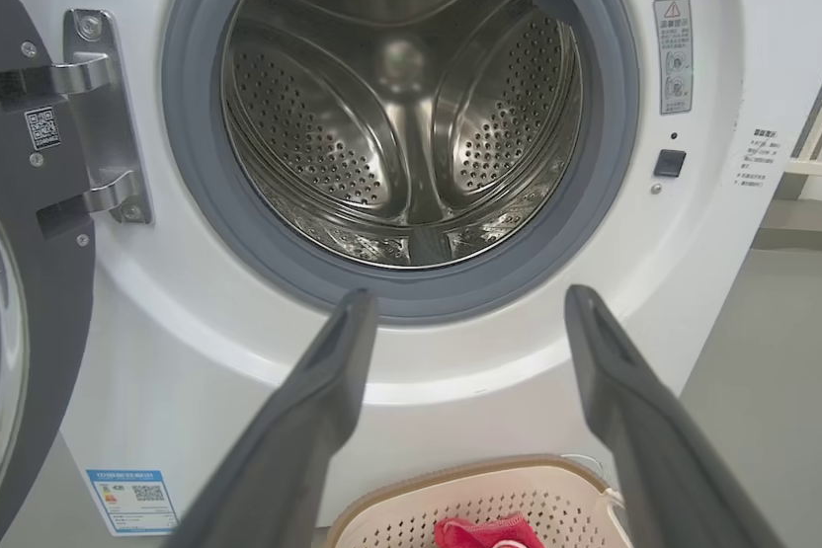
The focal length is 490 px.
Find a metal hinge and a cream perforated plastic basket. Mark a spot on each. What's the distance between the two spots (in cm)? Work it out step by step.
Metal hinge: at (85, 79), depth ~ 29.0 cm
Cream perforated plastic basket: at (541, 487), depth ~ 51.5 cm
Offset across the image ~ 47.2 cm
Depth offset = 51.5 - 29.0 = 22.5 cm
Straight-line distance = sqrt(offset across the image**2 + depth offset**2) = sqrt(47.2**2 + 22.5**2) = 52.3 cm
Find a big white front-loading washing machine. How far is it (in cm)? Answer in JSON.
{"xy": [216, 13], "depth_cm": 30.1}
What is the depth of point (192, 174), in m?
0.353
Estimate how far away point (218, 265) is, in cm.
38.9
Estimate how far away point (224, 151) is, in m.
0.358
